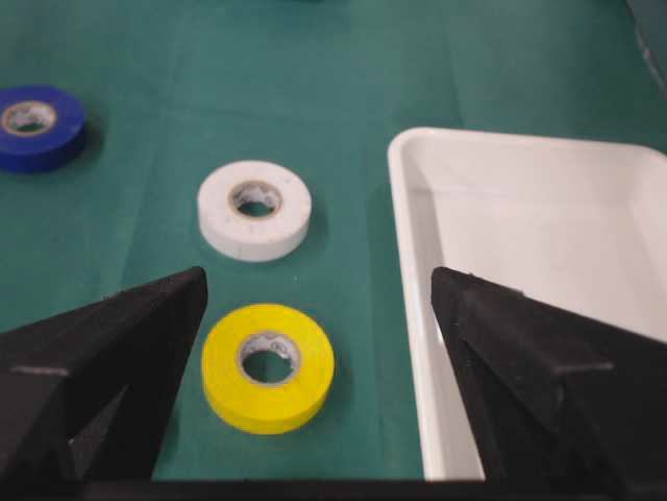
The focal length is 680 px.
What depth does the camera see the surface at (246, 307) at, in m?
It's about 0.387 meters away.
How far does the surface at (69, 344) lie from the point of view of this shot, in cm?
10.0 centimeters from the camera.
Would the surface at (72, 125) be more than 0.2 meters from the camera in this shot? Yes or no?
Yes.
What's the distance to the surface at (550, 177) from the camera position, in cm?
That's 49.4 centimeters.
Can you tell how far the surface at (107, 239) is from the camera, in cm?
That's 42.5 centimeters.
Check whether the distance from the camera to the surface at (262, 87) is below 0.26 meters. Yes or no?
No.
